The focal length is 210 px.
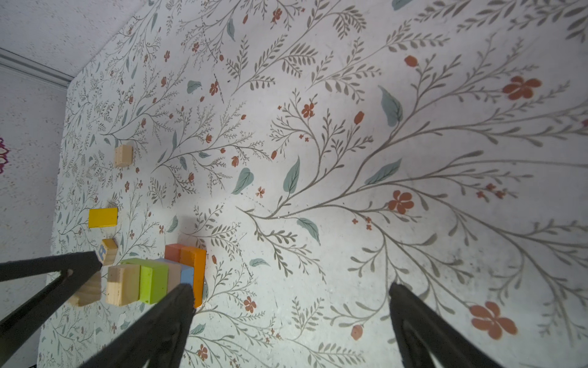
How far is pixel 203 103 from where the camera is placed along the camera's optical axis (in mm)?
269

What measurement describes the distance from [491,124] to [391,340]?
14.5 cm

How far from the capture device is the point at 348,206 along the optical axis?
16.3 centimetres

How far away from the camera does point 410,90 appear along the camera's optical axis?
5.88 inches

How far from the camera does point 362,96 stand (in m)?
0.166

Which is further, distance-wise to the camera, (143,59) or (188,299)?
(143,59)

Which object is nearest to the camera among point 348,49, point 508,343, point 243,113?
point 508,343

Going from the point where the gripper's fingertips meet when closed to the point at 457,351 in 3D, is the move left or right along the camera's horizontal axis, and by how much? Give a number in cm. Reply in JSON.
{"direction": "right", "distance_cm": 4.8}

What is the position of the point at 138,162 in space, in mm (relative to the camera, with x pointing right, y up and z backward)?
(-254, 25, -340)

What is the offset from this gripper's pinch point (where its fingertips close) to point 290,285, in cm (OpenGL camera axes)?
(0.0, -3.8, -8.7)

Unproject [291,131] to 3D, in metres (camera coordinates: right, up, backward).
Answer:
(-0.001, 0.043, -0.197)

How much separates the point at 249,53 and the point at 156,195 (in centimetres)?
22.9

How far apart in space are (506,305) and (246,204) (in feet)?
0.657

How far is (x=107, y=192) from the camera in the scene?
389 mm

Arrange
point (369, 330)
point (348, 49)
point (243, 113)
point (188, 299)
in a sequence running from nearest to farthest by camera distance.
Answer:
point (188, 299)
point (369, 330)
point (348, 49)
point (243, 113)

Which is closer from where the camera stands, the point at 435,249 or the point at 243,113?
the point at 435,249

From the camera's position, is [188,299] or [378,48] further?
[378,48]

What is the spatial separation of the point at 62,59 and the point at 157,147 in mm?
562

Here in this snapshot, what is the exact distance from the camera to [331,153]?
6.88 inches

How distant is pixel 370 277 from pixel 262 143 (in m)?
0.149

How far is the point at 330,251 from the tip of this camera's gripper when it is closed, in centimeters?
7.9

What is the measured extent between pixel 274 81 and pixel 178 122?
16.6cm

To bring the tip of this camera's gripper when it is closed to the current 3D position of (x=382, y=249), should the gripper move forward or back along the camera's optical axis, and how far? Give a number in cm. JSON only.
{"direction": "forward", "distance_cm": 5.4}

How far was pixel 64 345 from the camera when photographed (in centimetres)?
41.5

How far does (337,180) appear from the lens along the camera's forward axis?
0.170 m

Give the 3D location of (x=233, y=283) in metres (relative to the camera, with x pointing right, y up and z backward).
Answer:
(-0.061, -0.102, -0.213)

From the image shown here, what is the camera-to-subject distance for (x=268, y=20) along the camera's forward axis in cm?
22.6
